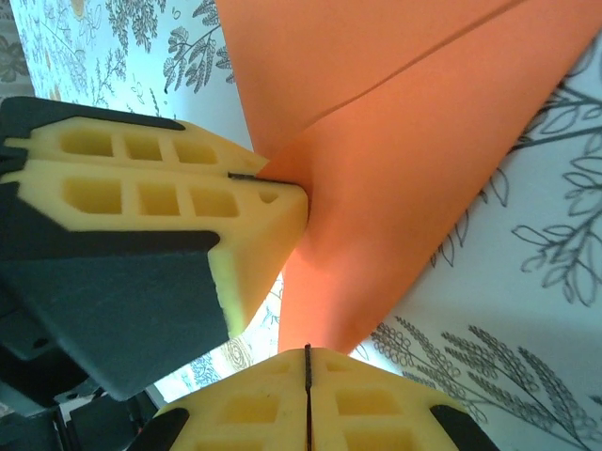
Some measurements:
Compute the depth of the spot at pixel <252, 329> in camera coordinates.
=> 15.3 cm
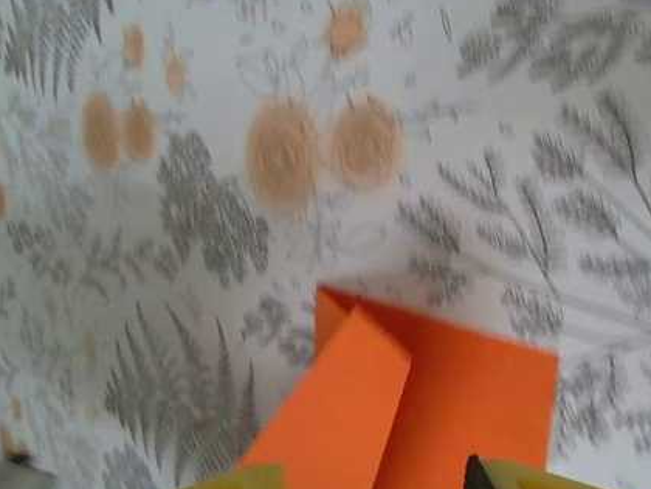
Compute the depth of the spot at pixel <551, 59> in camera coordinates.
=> 15.0 cm
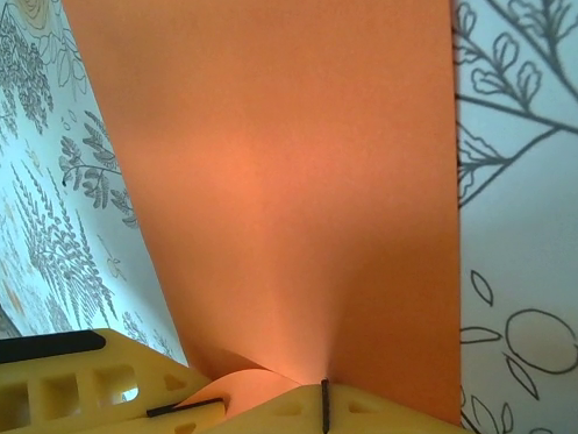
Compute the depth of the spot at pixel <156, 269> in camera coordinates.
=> 14.1 cm
